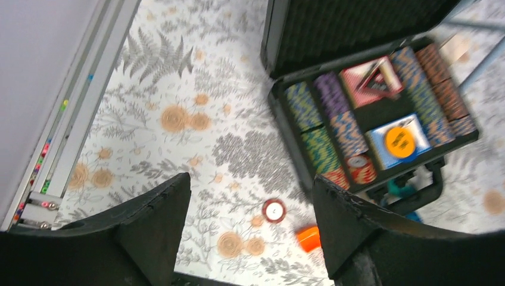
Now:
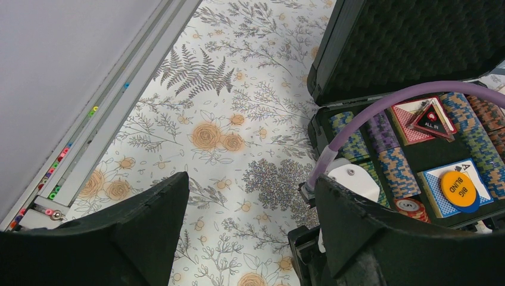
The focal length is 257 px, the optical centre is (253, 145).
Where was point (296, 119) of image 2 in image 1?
[258, 91]
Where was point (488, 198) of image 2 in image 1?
[426, 147]
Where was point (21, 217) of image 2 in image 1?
[21, 211]
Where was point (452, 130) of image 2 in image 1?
[397, 89]
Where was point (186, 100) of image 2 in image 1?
[151, 86]
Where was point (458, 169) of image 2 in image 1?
[402, 124]
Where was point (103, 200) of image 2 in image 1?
[90, 189]
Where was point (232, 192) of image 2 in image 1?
[204, 166]
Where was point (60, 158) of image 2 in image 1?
[43, 154]
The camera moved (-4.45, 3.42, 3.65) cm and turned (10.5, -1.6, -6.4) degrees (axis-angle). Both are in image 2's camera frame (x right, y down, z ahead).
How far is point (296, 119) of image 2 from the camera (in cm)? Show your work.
Same point in image 1: (258, 91)
Lens distortion: small
With the camera's turn undone = (258, 91) rotated by (-10.5, 1.6, 6.4) degrees = (268, 140)
Disparity in x = 268 - 296 = -28 px
Pixels from centre = 268 - 253 = 15 px
Depth = (focal length * move right - pixels from centre * move ahead) / disparity = (257 * (-4.45) - 15 * 3.65) / (-28) = (-1143.65 - 54.75) / (-28) = -1198.4 / (-28) = 42.8 cm
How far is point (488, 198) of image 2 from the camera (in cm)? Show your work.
Same point in image 1: (426, 147)
Lens distortion: small
With the camera's turn undone = (426, 147) rotated by (-10.5, 1.6, 6.4) degrees = (437, 216)
Disparity in x = 437 - 488 = -51 px
Pixels from centre = 437 - 253 = 184 px
Depth = (focal length * move right - pixels from centre * move ahead) / disparity = (257 * (-4.45) - 184 * 3.65) / (-51) = (-1143.65 - 671.6) / (-51) = -1815.25 / (-51) = 35.6 cm
